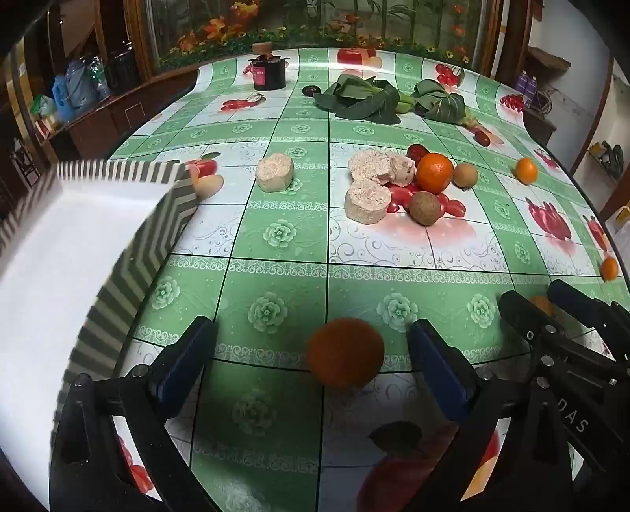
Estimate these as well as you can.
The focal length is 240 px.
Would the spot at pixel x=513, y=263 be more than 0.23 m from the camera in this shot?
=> no
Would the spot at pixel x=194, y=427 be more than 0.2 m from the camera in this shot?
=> no
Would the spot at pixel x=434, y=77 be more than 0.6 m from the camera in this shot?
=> no
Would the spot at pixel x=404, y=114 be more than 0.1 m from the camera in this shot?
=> yes
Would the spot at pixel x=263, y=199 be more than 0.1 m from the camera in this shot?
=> yes
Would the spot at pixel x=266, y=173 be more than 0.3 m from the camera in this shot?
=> no
